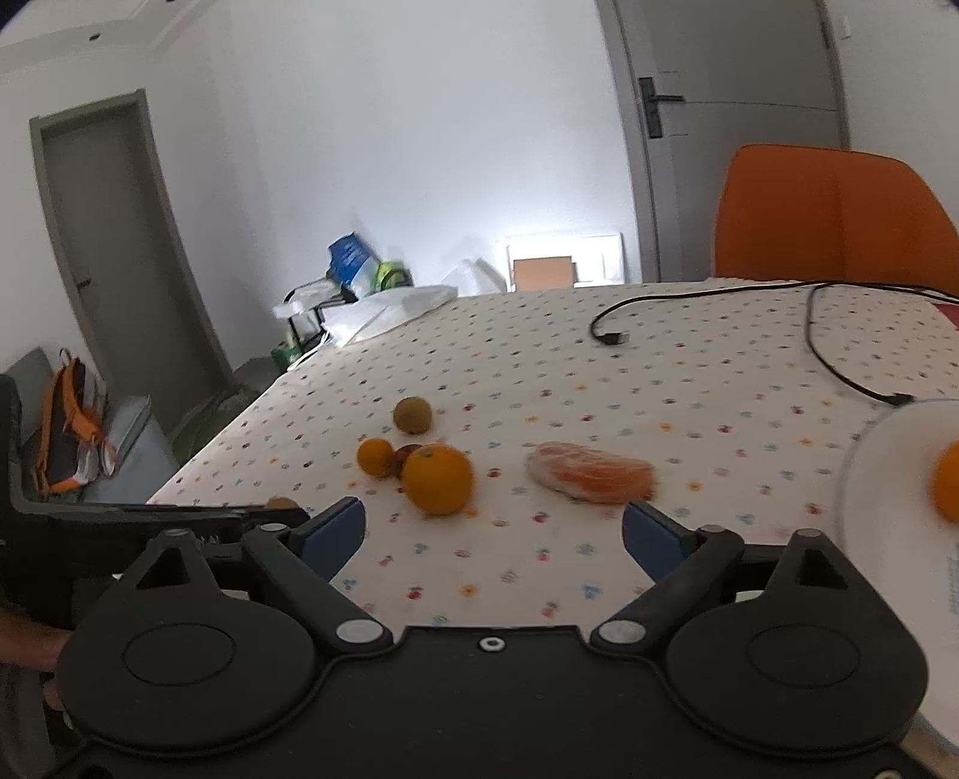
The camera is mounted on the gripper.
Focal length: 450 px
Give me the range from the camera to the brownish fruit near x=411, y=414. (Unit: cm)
Around 30.8 cm.

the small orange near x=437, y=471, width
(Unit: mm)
I'd say 38 mm.

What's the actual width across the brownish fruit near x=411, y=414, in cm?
I'd put it at 2.9 cm.

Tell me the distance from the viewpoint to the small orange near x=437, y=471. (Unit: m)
It's 0.229 m away.

